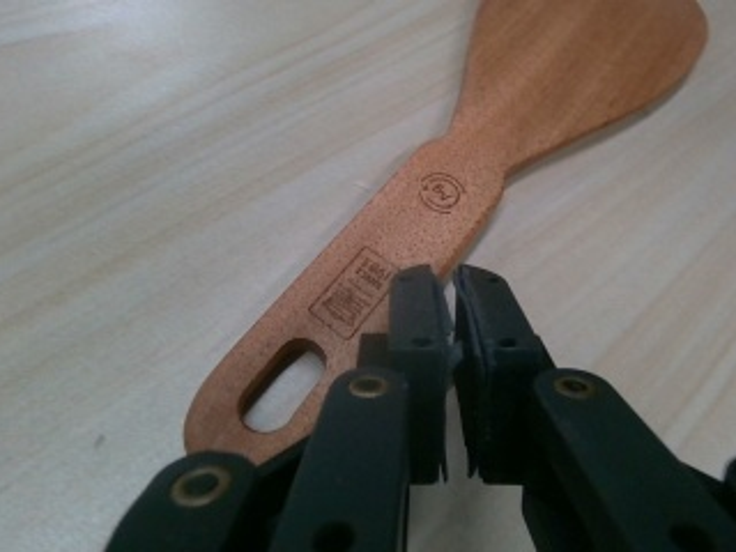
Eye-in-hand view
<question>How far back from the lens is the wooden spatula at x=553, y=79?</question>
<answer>15.0 cm.</answer>
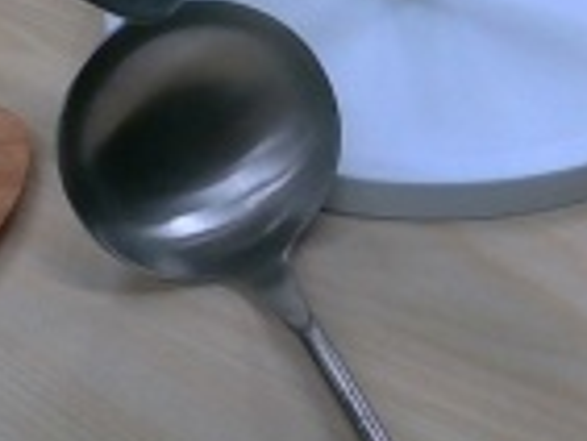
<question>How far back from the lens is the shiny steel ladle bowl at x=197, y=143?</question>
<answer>22.1 cm.</answer>
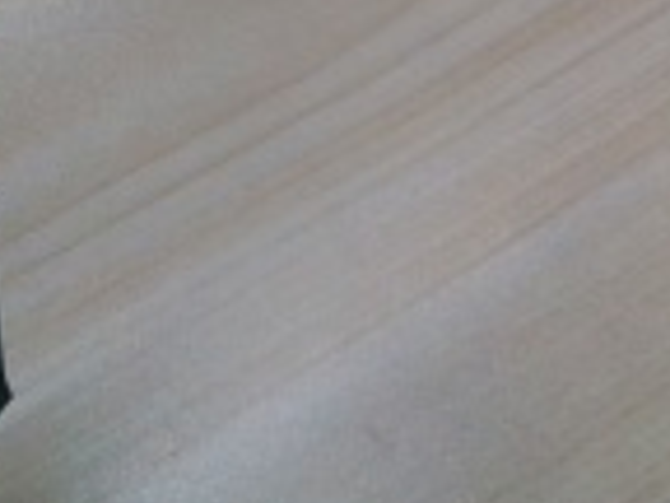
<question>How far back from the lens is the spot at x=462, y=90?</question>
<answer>15.4 cm.</answer>
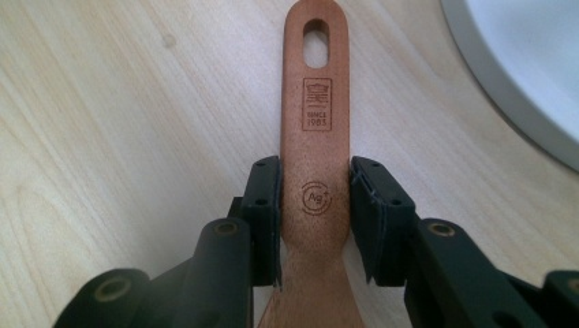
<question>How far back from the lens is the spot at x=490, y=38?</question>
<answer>10.6 cm.</answer>
